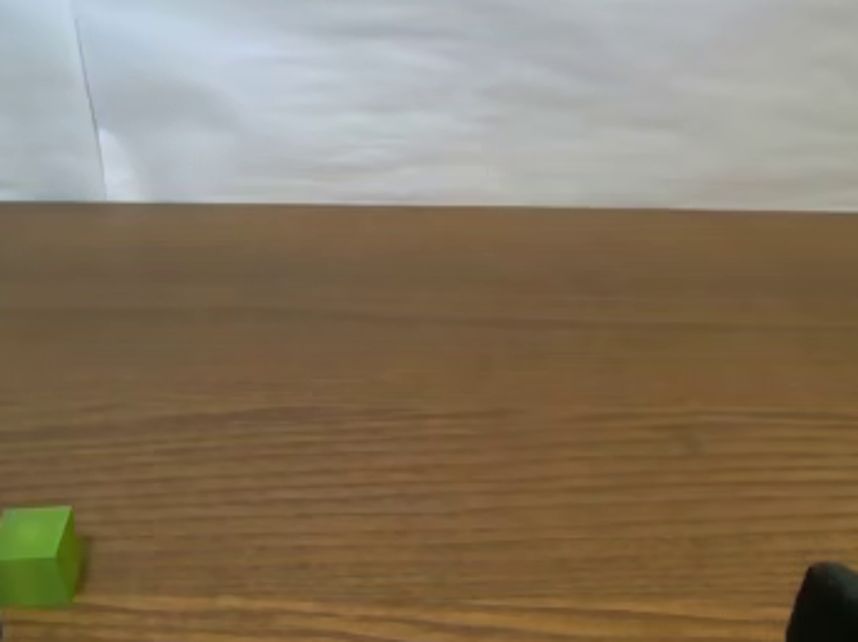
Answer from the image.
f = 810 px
Prompt: How far ahead of your fingertips is the small green cube @ [35, 549], counting only the way the gripper faces? No need to be exact.
Response: 13 centimetres

Prompt: Estimate how far the small green cube @ [35, 549] sits to the left or right of the gripper tips. No need to be exact.
Response: left 14 centimetres

